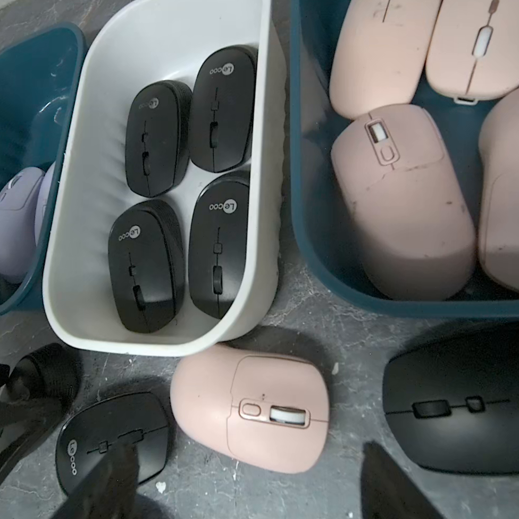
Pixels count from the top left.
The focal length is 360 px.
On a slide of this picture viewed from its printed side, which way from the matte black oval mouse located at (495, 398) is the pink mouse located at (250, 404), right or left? left
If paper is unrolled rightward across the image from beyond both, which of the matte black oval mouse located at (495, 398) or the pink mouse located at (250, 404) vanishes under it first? the pink mouse
